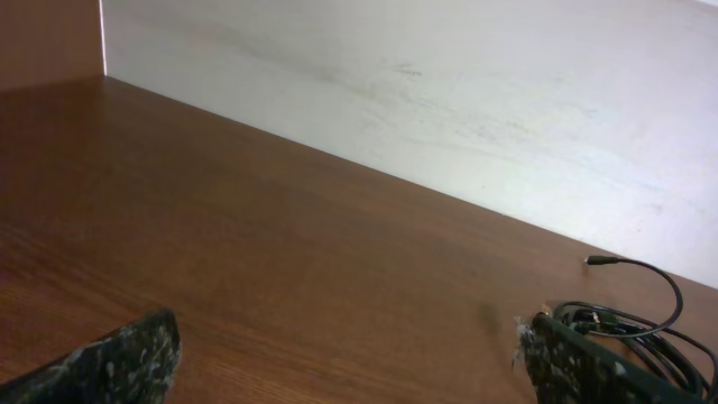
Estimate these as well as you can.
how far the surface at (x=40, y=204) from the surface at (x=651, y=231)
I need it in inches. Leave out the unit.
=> 32.4
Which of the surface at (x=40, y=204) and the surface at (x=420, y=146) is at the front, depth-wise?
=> surface at (x=40, y=204)
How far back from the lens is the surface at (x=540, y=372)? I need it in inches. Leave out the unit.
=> 3.6
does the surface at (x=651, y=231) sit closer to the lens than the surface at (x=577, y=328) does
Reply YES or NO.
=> NO
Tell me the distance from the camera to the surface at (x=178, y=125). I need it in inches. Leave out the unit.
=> 22.5
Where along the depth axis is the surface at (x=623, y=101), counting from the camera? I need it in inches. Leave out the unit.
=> 20.6
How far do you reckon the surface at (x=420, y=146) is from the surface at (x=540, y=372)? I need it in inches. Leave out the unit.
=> 21.2
